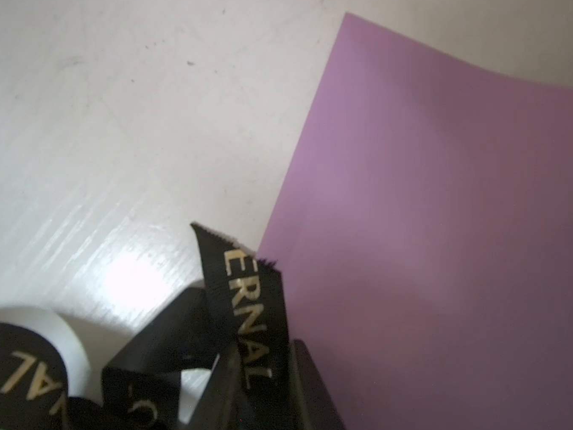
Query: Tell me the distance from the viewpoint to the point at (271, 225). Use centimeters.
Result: About 9.4 cm
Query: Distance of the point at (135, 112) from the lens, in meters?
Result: About 0.088 m
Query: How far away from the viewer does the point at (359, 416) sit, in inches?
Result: About 4.1 in
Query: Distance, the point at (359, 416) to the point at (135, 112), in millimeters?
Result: About 121 mm
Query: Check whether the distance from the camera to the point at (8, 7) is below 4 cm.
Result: Nope
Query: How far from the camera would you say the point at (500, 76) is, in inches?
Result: About 3.6 in
